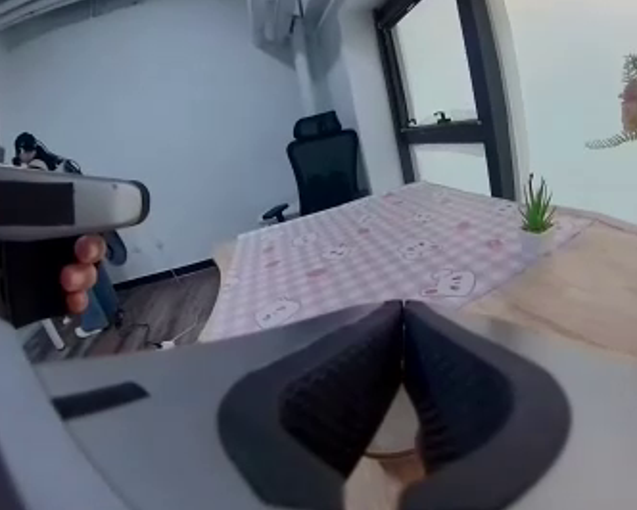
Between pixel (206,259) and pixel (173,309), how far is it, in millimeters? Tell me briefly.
Straight-line distance, pixel (173,309) to pixel (206,259): 766 mm.
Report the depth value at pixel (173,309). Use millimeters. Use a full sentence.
In camera coordinates, pixel (173,309) has a depth of 2443 mm.
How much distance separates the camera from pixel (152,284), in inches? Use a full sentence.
Relative to the camera, pixel (152,284) sits at a depth of 121 in.
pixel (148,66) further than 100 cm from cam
Yes
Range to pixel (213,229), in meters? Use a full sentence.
In camera coordinates, pixel (213,229) has a depth of 3.00 m.
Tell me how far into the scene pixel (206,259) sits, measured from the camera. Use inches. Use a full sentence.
The distance from the camera to pixel (206,259) is 122 in.
